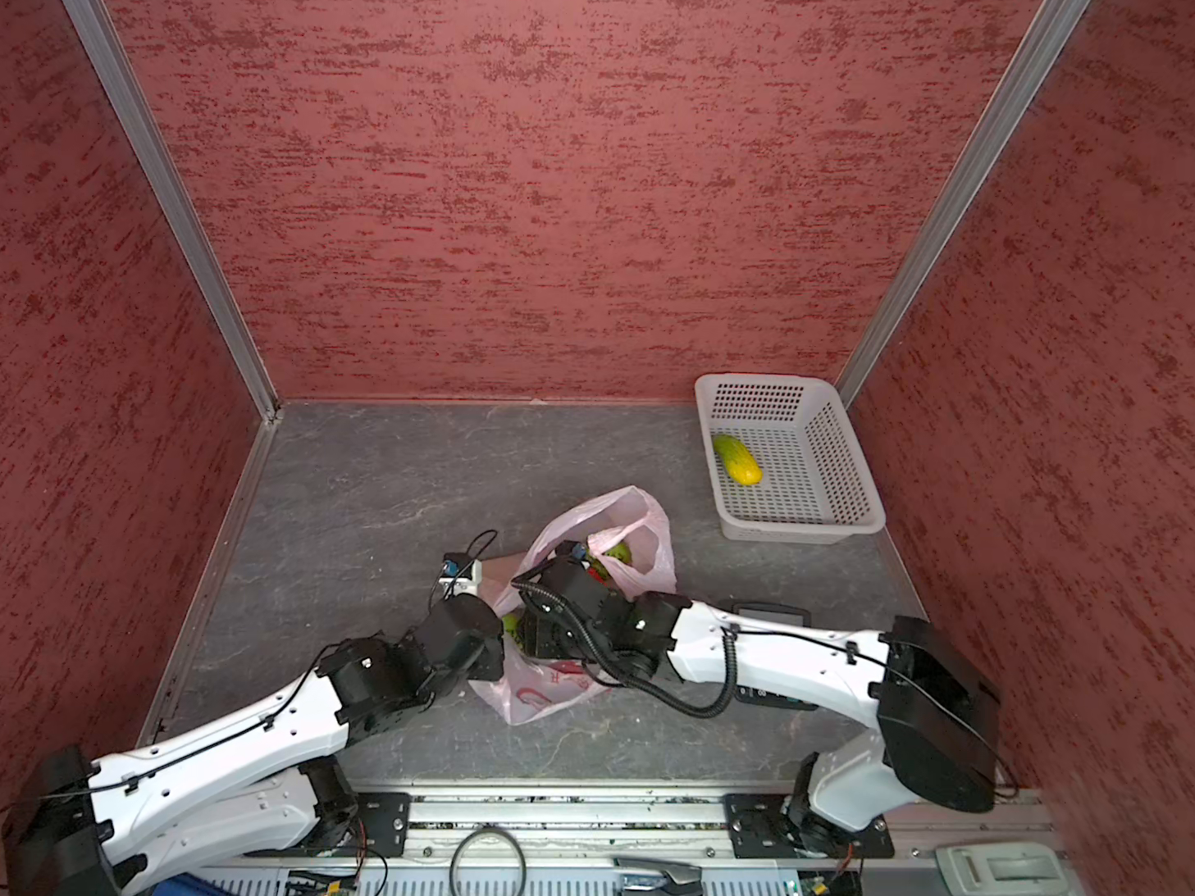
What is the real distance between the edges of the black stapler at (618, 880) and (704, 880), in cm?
10.1
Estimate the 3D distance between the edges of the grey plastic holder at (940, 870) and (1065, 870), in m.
0.133
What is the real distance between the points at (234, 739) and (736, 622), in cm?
43.7
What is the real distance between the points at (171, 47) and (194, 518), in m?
0.692
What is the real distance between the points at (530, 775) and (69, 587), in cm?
62.9
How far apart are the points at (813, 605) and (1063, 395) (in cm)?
43.7
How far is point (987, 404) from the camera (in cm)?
88.1
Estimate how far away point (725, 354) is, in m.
1.181
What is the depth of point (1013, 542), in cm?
82.7
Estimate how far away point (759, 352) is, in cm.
117.9
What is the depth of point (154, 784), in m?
0.436
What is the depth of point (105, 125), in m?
0.796
